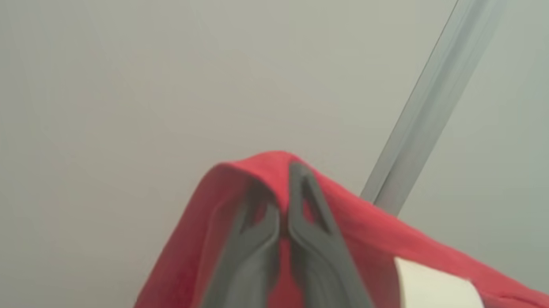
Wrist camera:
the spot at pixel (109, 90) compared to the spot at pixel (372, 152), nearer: The spot at pixel (109, 90).
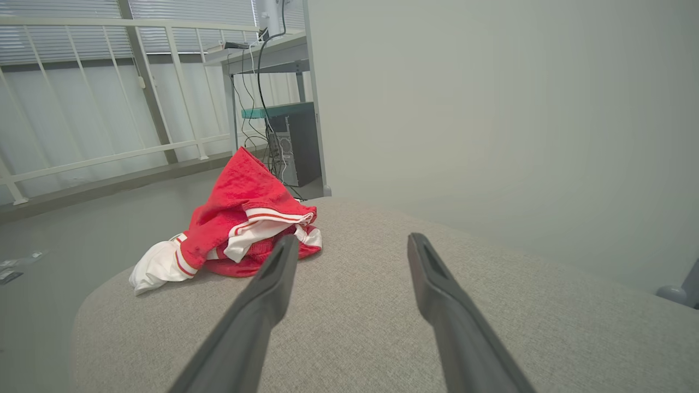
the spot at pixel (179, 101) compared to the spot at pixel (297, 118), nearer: The spot at pixel (297, 118).
